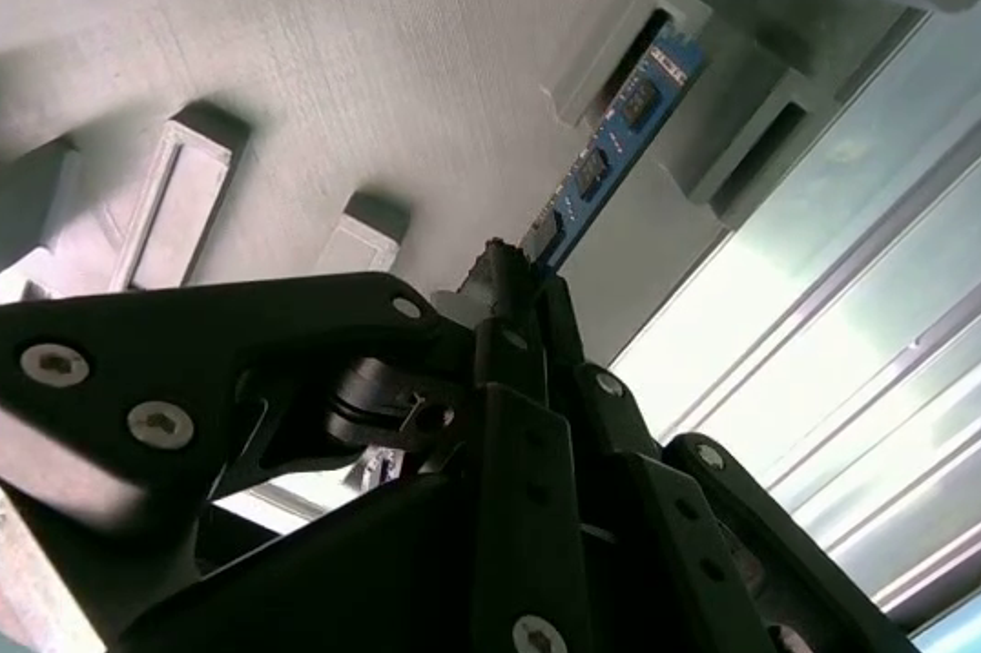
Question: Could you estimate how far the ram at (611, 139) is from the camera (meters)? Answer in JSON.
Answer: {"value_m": 0.147}

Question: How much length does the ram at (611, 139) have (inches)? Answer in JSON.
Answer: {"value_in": 2.1}

